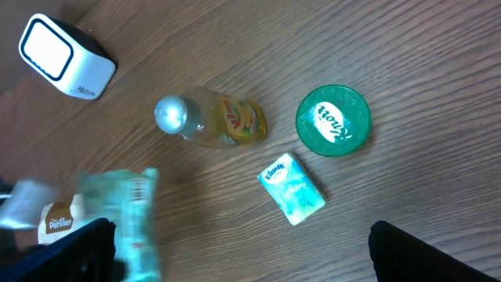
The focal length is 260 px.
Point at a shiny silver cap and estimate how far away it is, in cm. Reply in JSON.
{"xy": [171, 110], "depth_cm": 19.6}
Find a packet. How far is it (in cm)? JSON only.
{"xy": [294, 192], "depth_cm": 29.5}
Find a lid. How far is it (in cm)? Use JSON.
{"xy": [333, 116], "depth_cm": 22.3}
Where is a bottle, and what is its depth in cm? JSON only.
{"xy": [218, 121], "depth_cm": 23.0}
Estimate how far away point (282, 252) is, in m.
0.332
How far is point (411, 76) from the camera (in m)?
0.270
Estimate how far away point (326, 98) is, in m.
0.226
